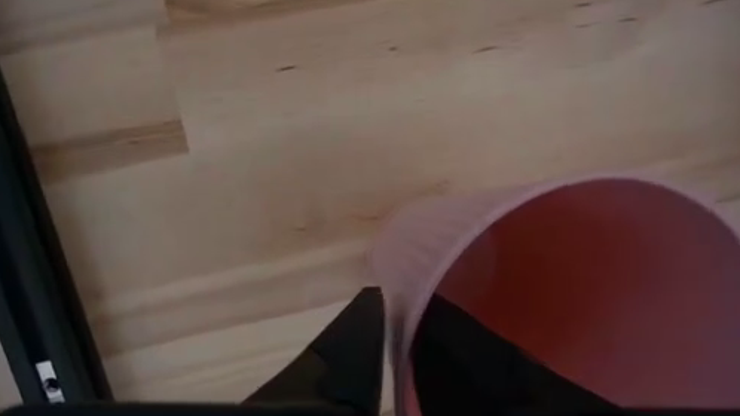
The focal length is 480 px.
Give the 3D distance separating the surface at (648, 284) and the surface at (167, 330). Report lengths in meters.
Somewhere around 0.170 m.

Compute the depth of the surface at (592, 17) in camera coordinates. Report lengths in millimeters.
201 mm, roughly.

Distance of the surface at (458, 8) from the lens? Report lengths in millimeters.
Roughly 192 mm from the viewpoint.

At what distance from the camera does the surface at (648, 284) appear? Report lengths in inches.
Looks like 5.4 in.

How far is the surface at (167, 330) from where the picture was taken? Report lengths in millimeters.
Maybe 187 mm.

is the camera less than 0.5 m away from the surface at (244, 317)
Yes.

